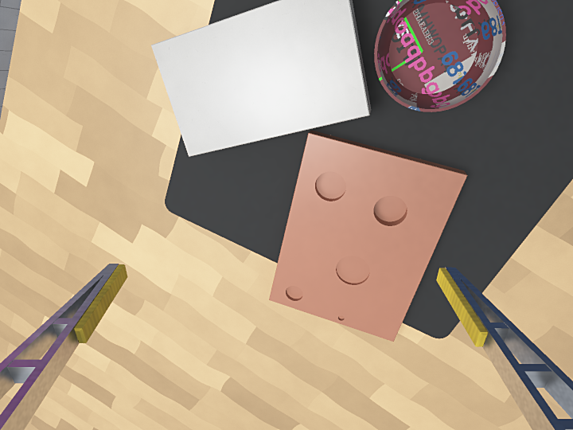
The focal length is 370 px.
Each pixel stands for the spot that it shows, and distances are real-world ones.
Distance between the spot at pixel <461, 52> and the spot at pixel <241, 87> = 19 cm
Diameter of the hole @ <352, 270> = 4 cm
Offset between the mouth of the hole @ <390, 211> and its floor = 1 cm
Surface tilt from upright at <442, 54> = 90 deg
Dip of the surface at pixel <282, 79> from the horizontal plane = 0 deg
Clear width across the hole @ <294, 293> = 2 cm
